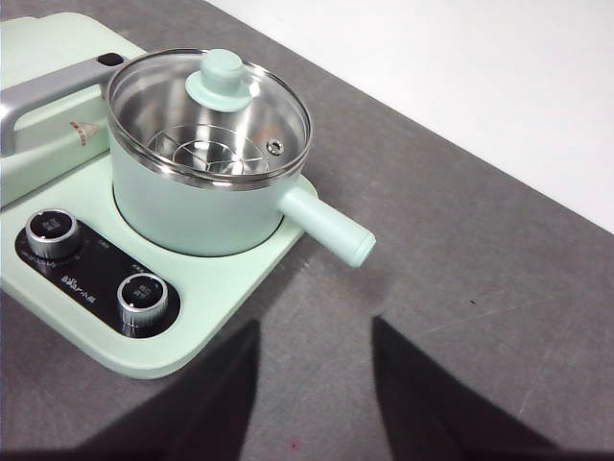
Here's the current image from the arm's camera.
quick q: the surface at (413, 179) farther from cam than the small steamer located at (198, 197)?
Yes
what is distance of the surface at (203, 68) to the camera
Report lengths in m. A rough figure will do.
0.32
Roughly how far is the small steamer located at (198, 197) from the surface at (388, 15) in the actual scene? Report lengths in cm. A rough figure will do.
50
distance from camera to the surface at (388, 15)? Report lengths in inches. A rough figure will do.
26
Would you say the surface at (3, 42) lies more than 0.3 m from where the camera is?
Yes
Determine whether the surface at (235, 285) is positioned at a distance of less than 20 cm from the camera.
No
